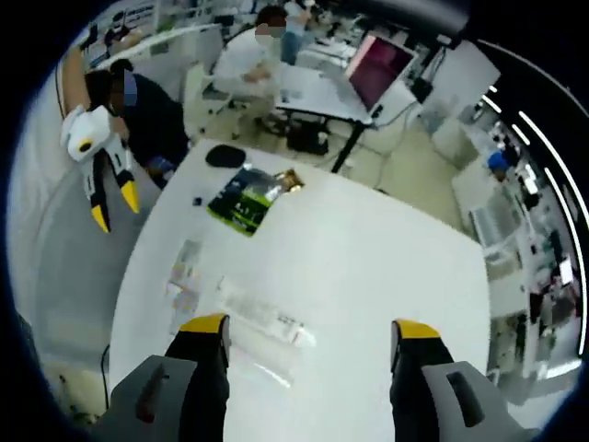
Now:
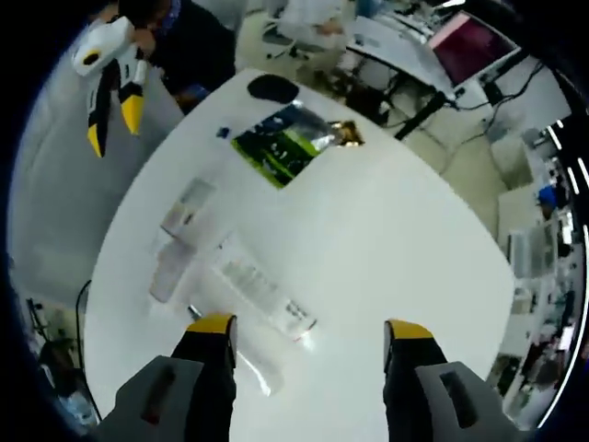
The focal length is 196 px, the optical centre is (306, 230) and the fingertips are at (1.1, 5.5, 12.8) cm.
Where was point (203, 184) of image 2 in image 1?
[194, 244]
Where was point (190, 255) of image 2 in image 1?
[197, 299]
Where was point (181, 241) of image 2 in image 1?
[188, 290]
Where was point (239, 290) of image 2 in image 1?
[242, 316]
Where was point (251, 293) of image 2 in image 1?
[251, 316]
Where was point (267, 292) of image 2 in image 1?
[263, 313]
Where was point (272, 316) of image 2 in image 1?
[274, 331]
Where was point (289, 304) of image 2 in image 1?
[285, 320]
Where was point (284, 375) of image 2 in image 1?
[293, 374]
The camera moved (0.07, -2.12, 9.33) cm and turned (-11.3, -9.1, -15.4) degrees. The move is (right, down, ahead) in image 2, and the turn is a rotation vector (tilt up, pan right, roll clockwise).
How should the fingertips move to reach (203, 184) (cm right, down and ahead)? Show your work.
In image 1: (194, 244)
Lens distortion: too large to triangulate
Estimated depth ≈ 22.4 cm
Right of the camera ≈ -13.3 cm
Down from the camera ≈ -6.0 cm
From the fingertips = (right, down, depth) - fingertips = (-13.3, -6.0, 22.4) - (1.1, 5.5, 12.8) = (-14.4, -11.5, 9.6) cm
Would closing now pinch that exact spot? no
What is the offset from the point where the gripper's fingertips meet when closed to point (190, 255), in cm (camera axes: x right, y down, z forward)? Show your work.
In image 1: (197, 299)
Lens distortion: too large to triangulate
Estimated depth ≈ 21.3 cm
Right of the camera ≈ -14.6 cm
Down from the camera ≈ 3.1 cm
From the fingertips = (right, down, depth) - fingertips = (-14.6, 3.1, 21.3) - (1.1, 5.5, 12.8) = (-15.7, -2.4, 8.5) cm
Would closing now pinch that exact spot? no
